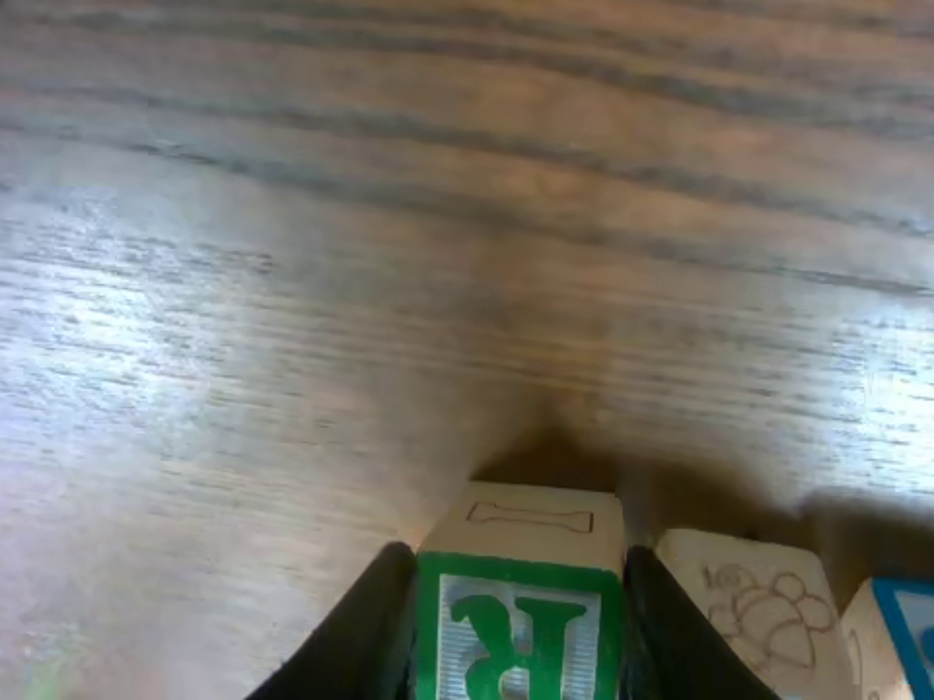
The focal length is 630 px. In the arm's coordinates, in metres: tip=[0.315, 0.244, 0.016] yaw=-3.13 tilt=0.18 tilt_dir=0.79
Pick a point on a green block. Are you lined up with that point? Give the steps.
Green block: pixel (520, 638)
Where the gripper would land: (514, 579)
Error right in the picture ≈ 0.003 m
Error up in the picture ≈ 0.004 m
Picture right, in the arm's axes = (cos(yaw), sin(yaw)) = (cos(-3.13), sin(-3.13)) = (-1.000, -0.012)
Picture up, in the arm's axes = (-sin(yaw), cos(yaw)) = (0.012, -1.000)
Move = error right · picture right + error up · picture up = 0.003 · (-1.000, -0.012) + 0.004 · (0.012, -1.000) = (-0.003, -0.004) m
Goal = tip + move = (0.315, 0.244) + (-0.003, -0.004) = (0.312, 0.240) m
Distance to move = √((-0.003)² + (-0.004)²) = 0.005 m
Lined up (within 0.02 m)? 0.005 < 0.02, so yes
